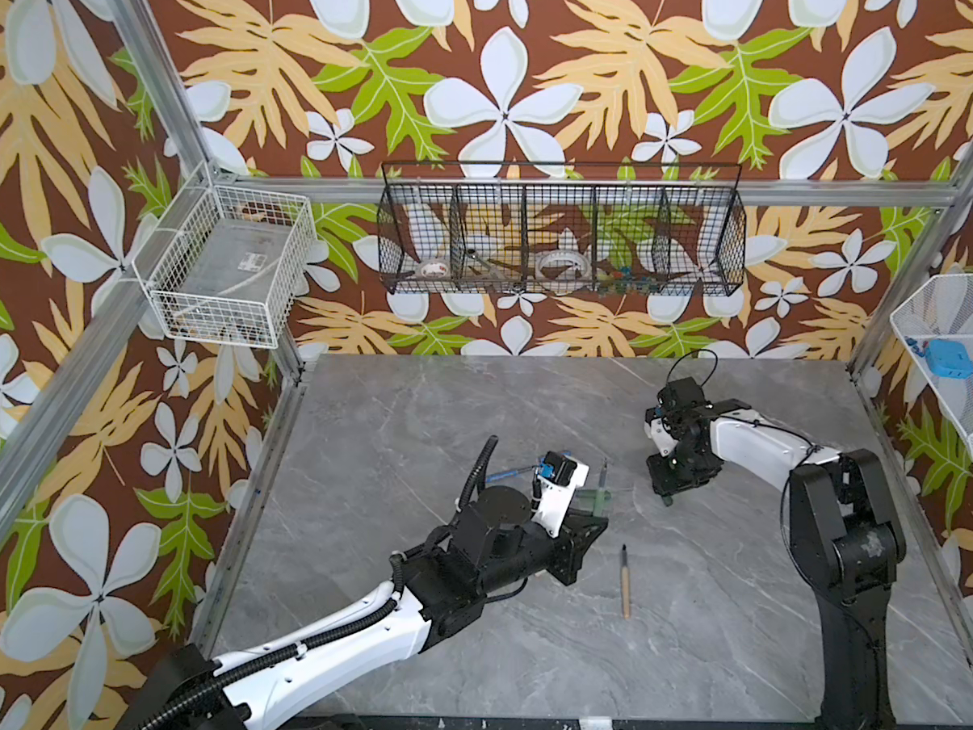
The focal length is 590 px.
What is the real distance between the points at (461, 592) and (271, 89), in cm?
76.5
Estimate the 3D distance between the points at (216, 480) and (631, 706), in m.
0.76
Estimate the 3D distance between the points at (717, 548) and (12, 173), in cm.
101.3
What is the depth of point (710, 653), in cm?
86.5
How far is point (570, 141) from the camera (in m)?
0.90
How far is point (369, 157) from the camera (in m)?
0.92
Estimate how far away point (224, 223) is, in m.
0.95
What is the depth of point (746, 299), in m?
1.14
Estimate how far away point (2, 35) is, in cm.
59.9
